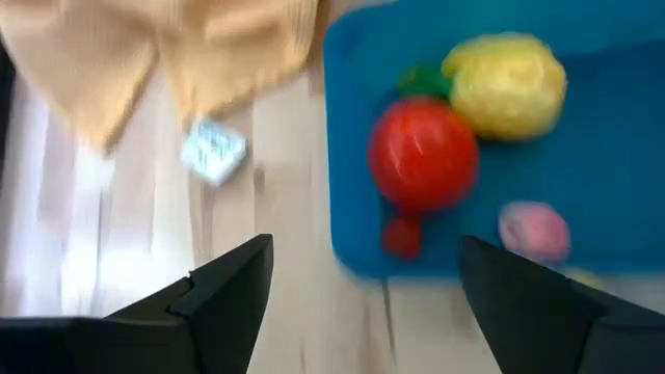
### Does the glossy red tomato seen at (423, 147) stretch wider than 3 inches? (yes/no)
no

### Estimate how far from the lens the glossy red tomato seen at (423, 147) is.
6.3 inches

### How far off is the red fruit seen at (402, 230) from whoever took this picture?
7.2 inches

